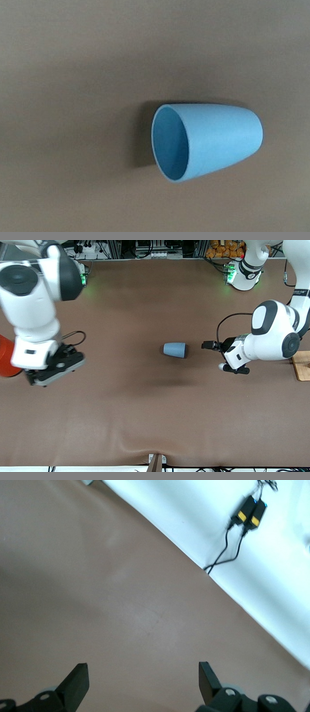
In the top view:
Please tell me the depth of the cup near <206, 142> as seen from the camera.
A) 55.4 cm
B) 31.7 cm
B

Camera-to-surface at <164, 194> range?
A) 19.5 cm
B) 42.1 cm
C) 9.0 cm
B

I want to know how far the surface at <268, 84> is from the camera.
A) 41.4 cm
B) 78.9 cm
A

